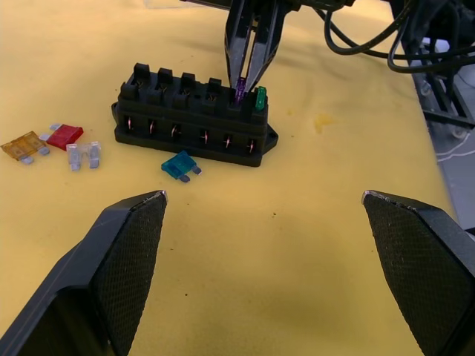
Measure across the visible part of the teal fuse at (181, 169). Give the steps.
Actual size: about 1.8 cm
Edge pixels: (172, 157), (189, 180)
Size in the image = sqrt((189 - 172)^2 + (180 - 157)^2) = 29 px
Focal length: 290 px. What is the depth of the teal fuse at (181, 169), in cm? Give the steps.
Distance = focal length * actual size / size in the image = 290 * 1.8 / 29 = 18.0 cm
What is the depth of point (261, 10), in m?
0.189
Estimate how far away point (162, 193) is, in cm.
10.0
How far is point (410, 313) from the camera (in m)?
0.075
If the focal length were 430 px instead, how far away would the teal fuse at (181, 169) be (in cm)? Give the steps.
Distance = focal length * actual size / size in the image = 430 * 1.8 / 29 = 26.7 cm
